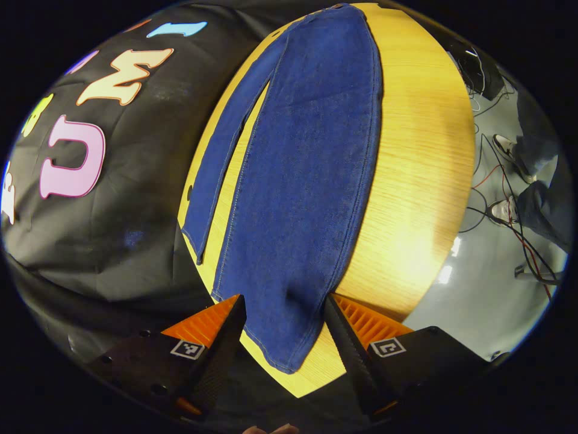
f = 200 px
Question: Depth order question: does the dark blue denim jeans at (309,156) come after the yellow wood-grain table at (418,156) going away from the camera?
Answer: Yes

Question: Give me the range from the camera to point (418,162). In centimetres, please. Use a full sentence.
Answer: The camera sees point (418,162) at a depth of 10.1 centimetres.

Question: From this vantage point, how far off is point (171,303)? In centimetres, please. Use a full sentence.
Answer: From where the picture was taken, point (171,303) is about 53.1 centimetres away.

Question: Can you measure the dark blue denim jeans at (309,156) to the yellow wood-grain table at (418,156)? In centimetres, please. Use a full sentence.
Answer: From the dark blue denim jeans at (309,156) to the yellow wood-grain table at (418,156) it is 9.7 centimetres.

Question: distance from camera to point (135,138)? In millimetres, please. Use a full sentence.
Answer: The distance between the lens and point (135,138) is 401 millimetres.

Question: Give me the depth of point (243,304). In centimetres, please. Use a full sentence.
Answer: Measured from the camera, point (243,304) is 13.5 centimetres away.

